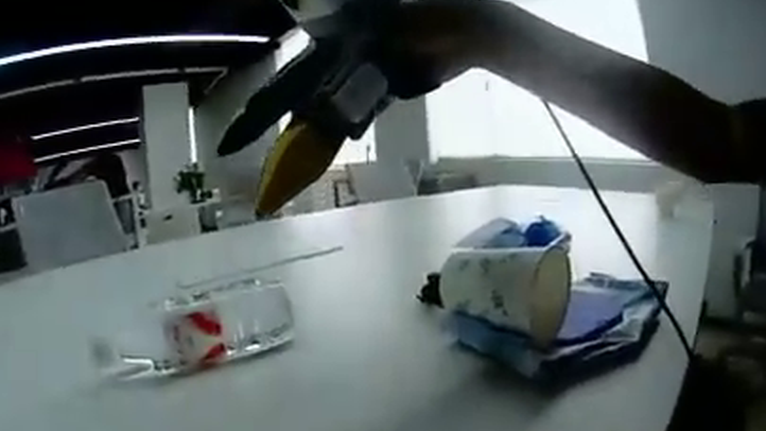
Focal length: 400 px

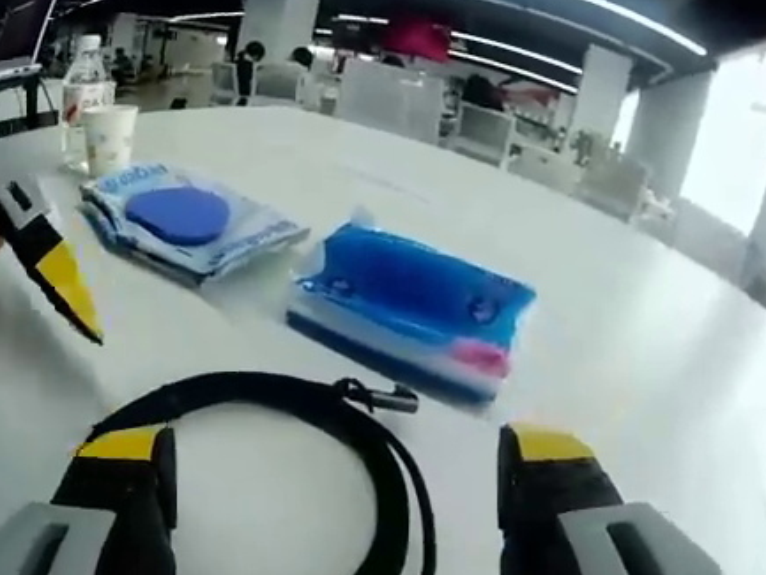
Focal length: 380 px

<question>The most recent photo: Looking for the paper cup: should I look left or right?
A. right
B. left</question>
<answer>B.</answer>
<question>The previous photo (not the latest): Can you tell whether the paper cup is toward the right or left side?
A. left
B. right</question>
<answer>B.</answer>
